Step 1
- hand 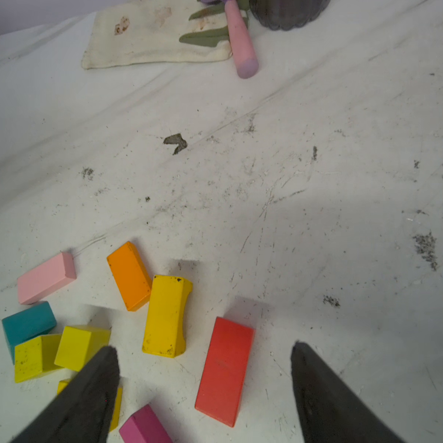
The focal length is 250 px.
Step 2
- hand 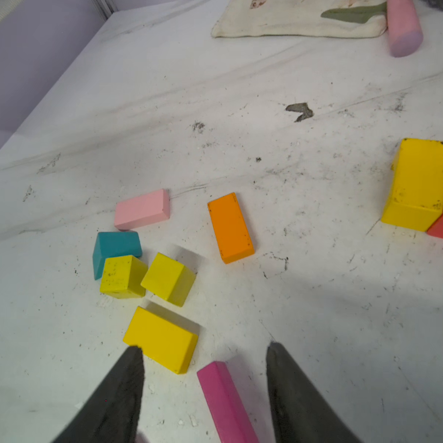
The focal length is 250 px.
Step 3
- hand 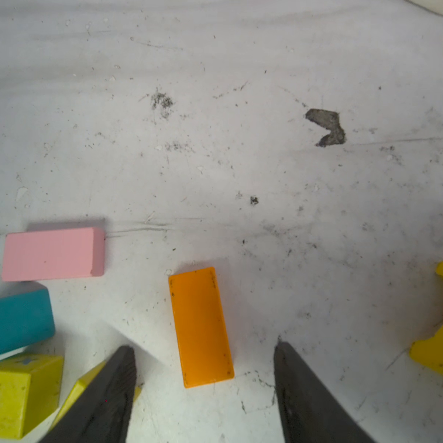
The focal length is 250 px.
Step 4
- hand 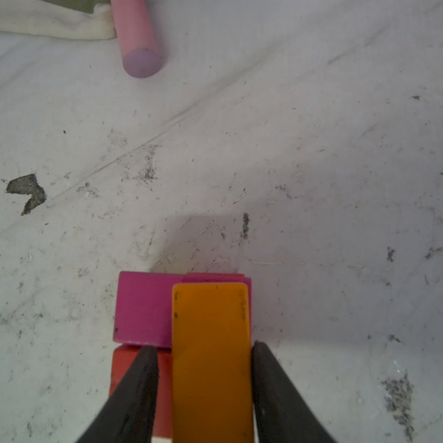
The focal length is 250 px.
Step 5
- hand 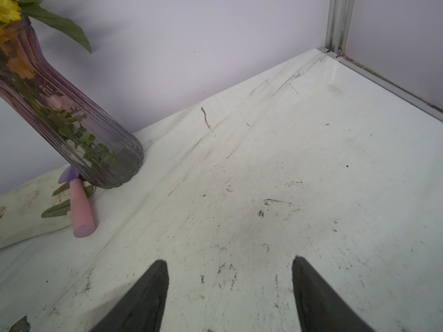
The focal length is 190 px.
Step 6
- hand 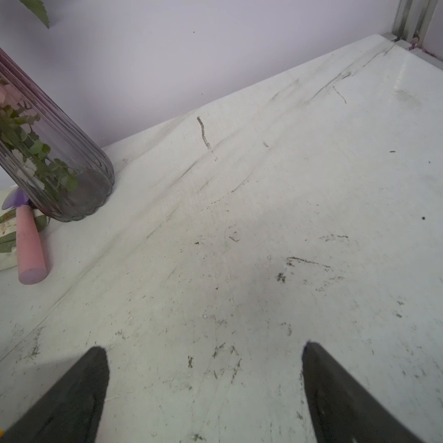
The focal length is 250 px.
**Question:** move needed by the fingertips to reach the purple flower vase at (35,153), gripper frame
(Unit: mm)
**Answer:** Left by 164 mm, up by 26 mm, forward by 189 mm

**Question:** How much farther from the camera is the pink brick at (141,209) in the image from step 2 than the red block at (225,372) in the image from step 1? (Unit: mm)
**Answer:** 86 mm

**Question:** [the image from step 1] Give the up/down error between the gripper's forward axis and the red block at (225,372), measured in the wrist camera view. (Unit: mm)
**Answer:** Down by 90 mm

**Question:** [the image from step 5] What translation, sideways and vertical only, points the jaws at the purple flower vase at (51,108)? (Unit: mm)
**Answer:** Left by 213 mm, up by 37 mm

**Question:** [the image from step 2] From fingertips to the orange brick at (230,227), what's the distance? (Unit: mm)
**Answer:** 137 mm

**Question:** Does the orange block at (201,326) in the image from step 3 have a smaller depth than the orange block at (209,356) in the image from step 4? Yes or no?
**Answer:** No

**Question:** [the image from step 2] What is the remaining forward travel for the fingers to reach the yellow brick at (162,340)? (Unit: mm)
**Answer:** 73 mm

